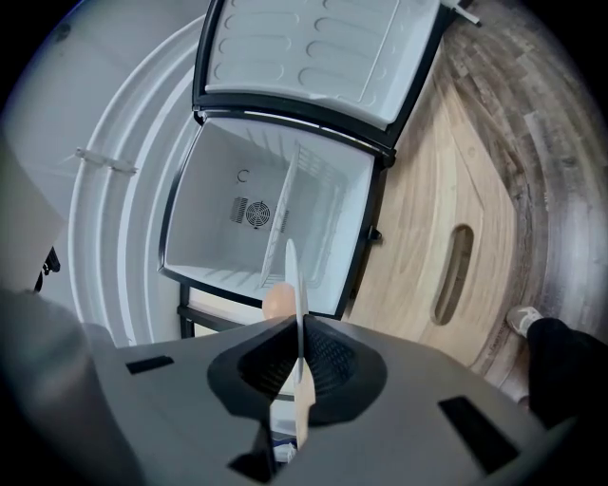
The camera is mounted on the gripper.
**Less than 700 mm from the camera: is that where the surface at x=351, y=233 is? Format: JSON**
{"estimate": true}

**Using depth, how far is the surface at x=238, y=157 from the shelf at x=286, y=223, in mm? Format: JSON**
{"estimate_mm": 280}

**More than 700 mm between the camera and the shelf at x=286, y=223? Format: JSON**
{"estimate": false}

